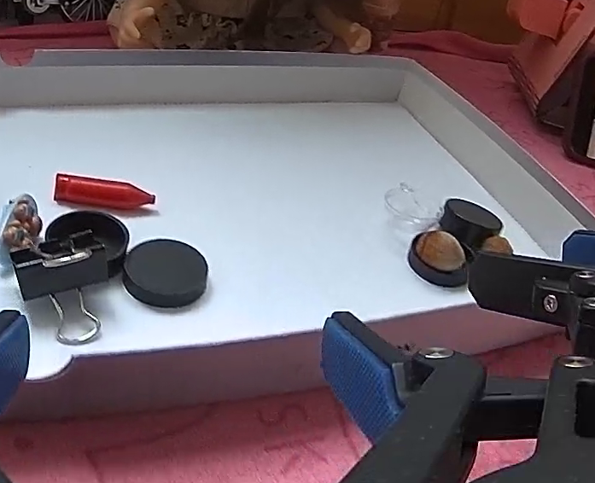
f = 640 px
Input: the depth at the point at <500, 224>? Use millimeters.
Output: It's 318 millimeters away.
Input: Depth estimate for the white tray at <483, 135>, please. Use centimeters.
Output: Estimated at 37.5 centimeters.
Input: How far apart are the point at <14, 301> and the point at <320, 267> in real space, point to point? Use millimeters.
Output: roughly 131 millimeters
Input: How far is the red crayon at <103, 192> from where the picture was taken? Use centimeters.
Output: Depth: 27.5 centimeters.
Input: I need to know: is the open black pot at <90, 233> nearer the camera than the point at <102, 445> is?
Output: No
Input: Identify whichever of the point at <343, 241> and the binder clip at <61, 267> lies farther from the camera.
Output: The point at <343, 241>, I'd say.
